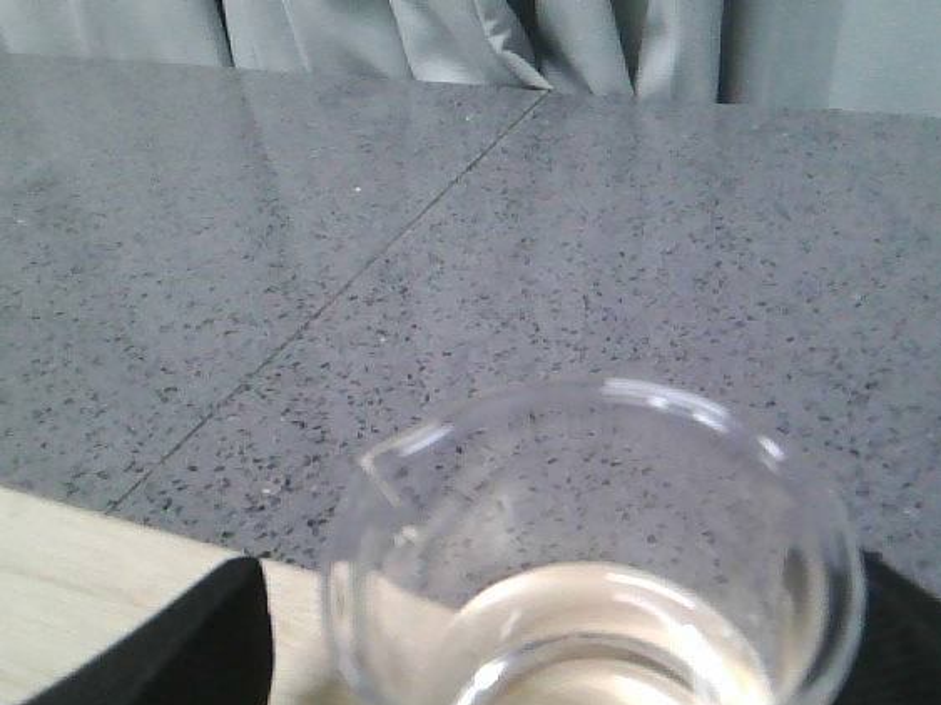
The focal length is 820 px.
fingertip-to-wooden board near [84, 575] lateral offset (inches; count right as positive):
-3
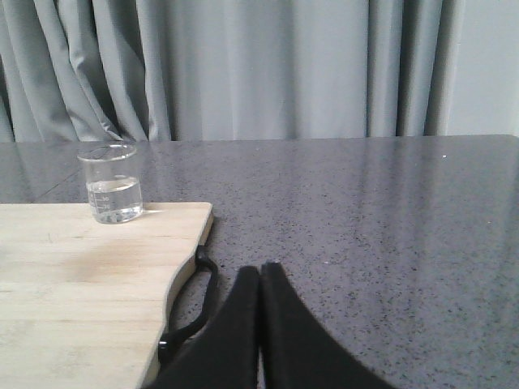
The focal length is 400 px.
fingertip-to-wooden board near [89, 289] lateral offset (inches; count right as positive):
-4
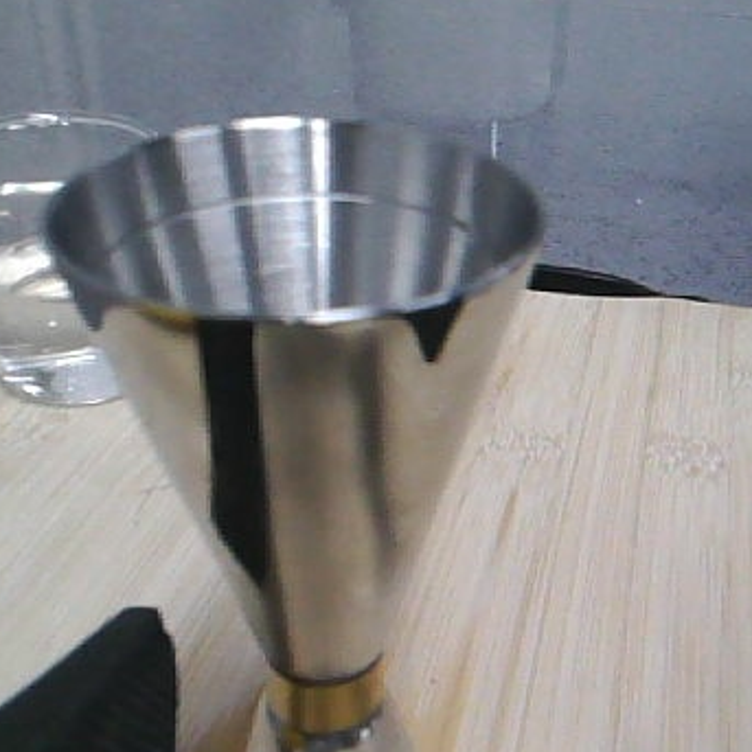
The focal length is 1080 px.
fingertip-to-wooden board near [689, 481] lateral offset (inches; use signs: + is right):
+2
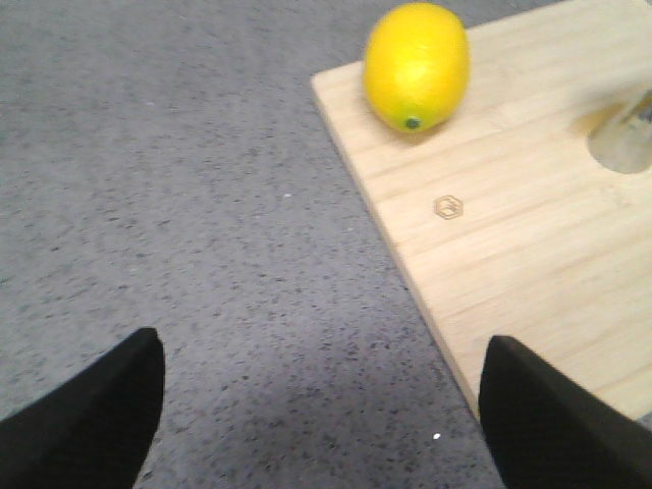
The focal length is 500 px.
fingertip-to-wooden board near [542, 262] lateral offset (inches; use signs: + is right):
+5
